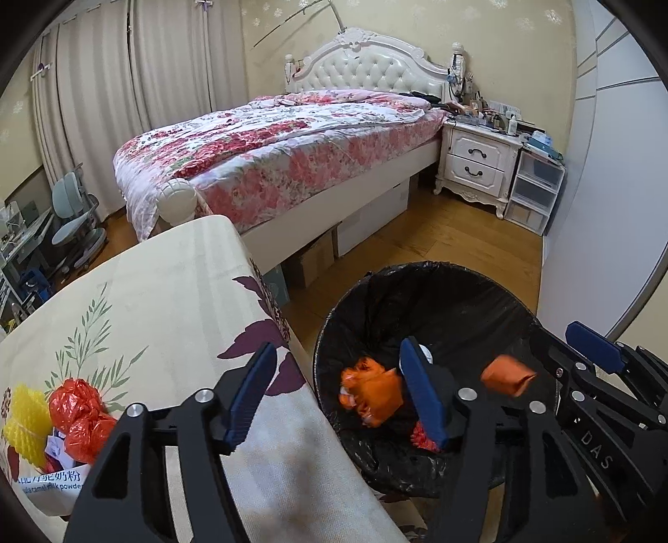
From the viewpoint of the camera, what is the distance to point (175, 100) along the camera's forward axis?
180.5 centimetres

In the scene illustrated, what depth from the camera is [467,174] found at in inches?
56.50

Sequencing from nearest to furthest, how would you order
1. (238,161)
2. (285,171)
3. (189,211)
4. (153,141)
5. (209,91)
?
1. (189,211)
2. (238,161)
3. (285,171)
4. (153,141)
5. (209,91)

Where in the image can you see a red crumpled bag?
(79, 412)

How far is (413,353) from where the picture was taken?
0.336 ft

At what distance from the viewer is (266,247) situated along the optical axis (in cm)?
76.3

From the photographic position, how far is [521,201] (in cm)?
131.1

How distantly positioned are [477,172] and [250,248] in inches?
58.35

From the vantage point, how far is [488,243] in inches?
50.03

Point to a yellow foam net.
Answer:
(22, 418)

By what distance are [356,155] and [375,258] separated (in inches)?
19.83

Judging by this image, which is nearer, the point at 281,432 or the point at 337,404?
the point at 281,432

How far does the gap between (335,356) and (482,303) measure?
20.7cm

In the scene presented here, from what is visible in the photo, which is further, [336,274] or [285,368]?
[336,274]

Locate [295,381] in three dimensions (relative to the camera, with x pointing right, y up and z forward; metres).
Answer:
(-0.026, -0.065, 0.155)

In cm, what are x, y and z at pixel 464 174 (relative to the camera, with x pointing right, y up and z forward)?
(85.7, 71.1, 145.1)

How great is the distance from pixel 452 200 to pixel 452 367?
1638mm

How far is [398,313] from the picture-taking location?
1.152ft

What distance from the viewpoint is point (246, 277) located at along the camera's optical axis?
0.225m

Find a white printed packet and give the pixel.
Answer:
(51, 485)
